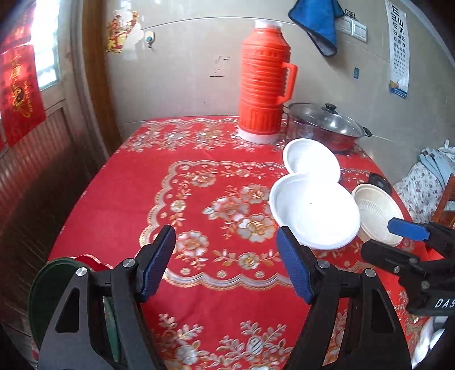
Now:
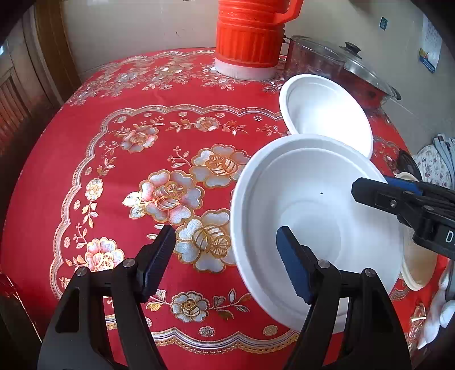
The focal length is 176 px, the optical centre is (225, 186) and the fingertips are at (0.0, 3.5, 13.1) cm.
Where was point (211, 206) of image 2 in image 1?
[253, 212]
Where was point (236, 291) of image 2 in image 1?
[273, 250]
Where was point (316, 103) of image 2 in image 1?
[305, 155]
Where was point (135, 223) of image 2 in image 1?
[212, 222]
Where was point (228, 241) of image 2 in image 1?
[265, 227]
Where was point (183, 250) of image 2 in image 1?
[242, 232]
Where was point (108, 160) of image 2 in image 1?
[184, 190]
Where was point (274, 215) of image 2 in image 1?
[285, 214]
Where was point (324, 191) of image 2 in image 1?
[312, 202]
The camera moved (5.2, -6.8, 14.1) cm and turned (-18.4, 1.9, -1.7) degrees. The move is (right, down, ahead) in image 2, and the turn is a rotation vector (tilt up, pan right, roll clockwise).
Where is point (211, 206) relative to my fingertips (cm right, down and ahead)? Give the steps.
In image 1: (253, 212)
Lens distortion: small
With the camera's turn undone = (253, 212) rotated by (18.4, -1.9, 1.7) degrees = (247, 156)
Parallax in y = 156 - 206 = -50 px
Pixels from centre = 156 - 186 = -30 px
Depth = (focal length * move down - pixels from centre * move ahead) / parallax = (176 * (-6.8) - (-30) * 14.1) / (-50) = (-1196.8 - (-423)) / (-50) = -773.8 / (-50) = 15.5 cm
Right of the camera = (x - centre x) * depth / focal length = (211 - 225) * 15.5 / 176 = -1.2 cm
Down from the camera = (y - centre y) * depth / focal length = (206 - 186) * 15.5 / 176 = 1.8 cm
Offset = (right, down, depth) - fingertips = (-1.2, 1.8, 15.5) - (0.0, 3.5, 13.1) = (-1.2, -1.7, 2.4) cm
Between the fingers? no
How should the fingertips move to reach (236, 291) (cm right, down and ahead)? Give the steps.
In image 1: (273, 250)
Lens distortion: large, but it has little effect on this depth
With the camera's turn undone = (273, 250) rotated by (18.4, -1.9, 1.7) degrees = (263, 192)
Parallax in y = 192 - 291 = -99 px
Pixels from centre = 192 - 186 = 6 px
Depth = (focal length * move down - pixels from centre * move ahead) / parallax = (176 * (-6.8) - 6 * 14.1) / (-99) = (-1196.8 - 84.6) / (-99) = -1281.4 / (-99) = 12.9 cm
Right of the camera ~ 1.0 cm
Down from the camera ~ 8.9 cm
Offset = (right, down, depth) - fingertips = (1.0, 8.9, 12.9) - (0.0, 3.5, 13.1) = (1.0, 5.4, -0.2) cm
Between the fingers? no
